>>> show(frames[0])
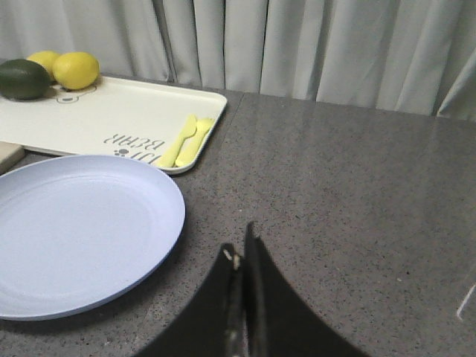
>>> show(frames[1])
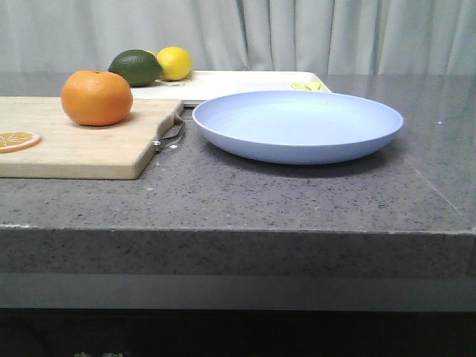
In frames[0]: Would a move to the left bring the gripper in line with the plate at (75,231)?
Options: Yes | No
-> Yes
